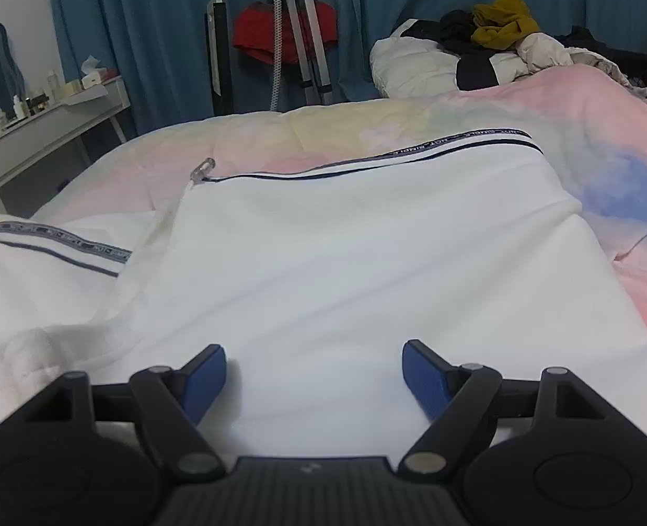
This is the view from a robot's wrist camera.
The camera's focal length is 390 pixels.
**Question:** Can you see the bed? Yes or no?
**Answer:** Yes.

**Question:** Give me the depth of point (x=417, y=12). Use m. Reply in plain English.
**Answer:** From where the picture was taken, point (x=417, y=12) is about 1.26 m away.

**Question:** Length of the straight line joining point (x=186, y=141) and point (x=192, y=90), in m? Reply in plain English.
**Answer:** The estimated distance from point (x=192, y=90) to point (x=186, y=141) is 1.30 m.

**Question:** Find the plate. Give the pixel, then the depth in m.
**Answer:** There isn't a plate in this view.

